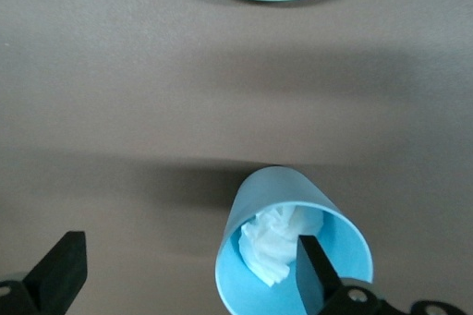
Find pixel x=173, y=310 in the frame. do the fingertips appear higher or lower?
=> higher
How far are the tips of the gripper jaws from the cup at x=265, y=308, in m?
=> 0.069 meters
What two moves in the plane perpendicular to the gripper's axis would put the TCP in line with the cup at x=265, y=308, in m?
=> right by 0.039 meters / down by 0.047 meters
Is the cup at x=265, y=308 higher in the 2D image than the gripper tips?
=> no
